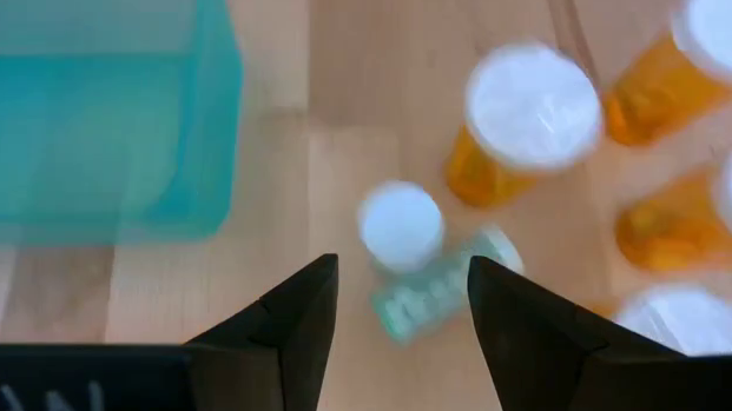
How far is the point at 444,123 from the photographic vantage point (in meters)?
0.200

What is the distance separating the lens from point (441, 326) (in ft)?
0.560

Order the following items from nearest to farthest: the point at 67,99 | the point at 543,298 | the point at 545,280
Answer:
the point at 543,298 < the point at 545,280 < the point at 67,99

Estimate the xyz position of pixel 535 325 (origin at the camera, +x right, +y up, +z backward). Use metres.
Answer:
(0.030, -0.022, -0.068)

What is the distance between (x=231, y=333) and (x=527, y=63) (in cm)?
12.7

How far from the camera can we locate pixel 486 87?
0.131m

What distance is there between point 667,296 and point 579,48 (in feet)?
0.520

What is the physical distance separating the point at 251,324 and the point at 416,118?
6.21 inches

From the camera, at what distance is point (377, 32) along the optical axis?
21.8 centimetres

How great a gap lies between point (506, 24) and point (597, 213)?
0.118 meters

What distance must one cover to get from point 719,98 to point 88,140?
293 millimetres

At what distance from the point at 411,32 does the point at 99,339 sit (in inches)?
8.75

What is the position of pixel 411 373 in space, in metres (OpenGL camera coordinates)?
(0.020, -0.074, -0.165)

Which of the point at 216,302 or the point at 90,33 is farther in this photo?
the point at 90,33

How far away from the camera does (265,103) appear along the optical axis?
206mm

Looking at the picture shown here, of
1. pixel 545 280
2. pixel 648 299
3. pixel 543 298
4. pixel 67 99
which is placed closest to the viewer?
pixel 543 298

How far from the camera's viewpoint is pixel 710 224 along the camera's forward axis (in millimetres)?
133

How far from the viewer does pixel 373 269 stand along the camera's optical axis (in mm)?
179

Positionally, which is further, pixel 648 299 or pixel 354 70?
pixel 354 70

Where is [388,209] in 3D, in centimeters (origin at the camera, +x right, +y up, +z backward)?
(0.7, -0.1, -12.4)

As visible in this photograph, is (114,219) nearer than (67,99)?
Yes

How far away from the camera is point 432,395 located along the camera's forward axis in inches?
6.41

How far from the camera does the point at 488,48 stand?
21.3 centimetres
